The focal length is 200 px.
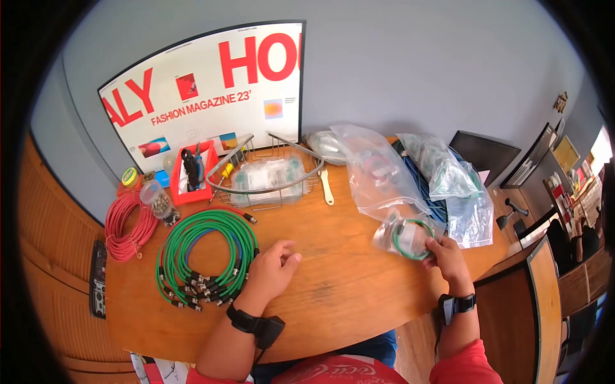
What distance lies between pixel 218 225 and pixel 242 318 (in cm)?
24.0

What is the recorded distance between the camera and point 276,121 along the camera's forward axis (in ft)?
1.704

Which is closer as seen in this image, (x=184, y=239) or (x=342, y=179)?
(x=184, y=239)

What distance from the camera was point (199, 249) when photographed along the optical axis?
41.5 centimetres

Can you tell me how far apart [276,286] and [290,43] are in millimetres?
521

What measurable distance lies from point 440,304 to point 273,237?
0.397 metres

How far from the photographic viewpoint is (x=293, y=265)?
1.214 feet

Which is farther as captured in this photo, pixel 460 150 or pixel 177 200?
pixel 460 150

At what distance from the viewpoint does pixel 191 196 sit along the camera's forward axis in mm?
444

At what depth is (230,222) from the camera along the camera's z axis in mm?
443

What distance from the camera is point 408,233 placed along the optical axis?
1.426ft

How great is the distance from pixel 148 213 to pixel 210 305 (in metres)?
0.293

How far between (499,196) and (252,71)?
2.676 metres

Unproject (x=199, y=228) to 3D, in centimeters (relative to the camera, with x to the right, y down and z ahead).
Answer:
(-29.3, 5.4, 43.1)

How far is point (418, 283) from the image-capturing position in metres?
0.407

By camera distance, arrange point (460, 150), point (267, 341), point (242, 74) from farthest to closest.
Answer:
point (460, 150), point (242, 74), point (267, 341)

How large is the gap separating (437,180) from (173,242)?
0.713 meters

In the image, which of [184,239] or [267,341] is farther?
[184,239]

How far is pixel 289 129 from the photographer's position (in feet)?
1.819

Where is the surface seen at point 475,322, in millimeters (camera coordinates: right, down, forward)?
(343, 249, 260)

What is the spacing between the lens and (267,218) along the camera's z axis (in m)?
0.466

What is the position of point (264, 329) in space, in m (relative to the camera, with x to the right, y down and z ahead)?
(-0.093, 0.218, 0.292)

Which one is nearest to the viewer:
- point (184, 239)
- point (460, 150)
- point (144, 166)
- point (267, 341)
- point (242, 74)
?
point (267, 341)
